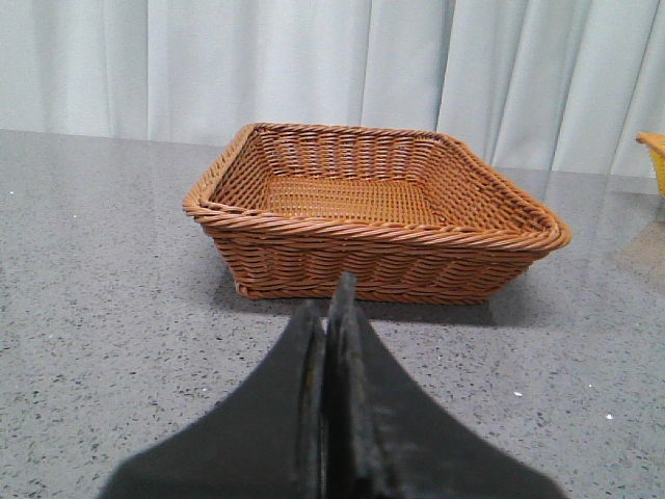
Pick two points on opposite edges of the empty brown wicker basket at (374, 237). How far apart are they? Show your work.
True size ~ 24.0 cm
Edge pixels: (183, 208), (561, 219)
Apparent size = sqrt((561 - 183)**2 + (219 - 208)**2) = 378 px
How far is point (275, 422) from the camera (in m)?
0.07
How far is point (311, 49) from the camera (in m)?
0.73
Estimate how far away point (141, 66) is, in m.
0.73
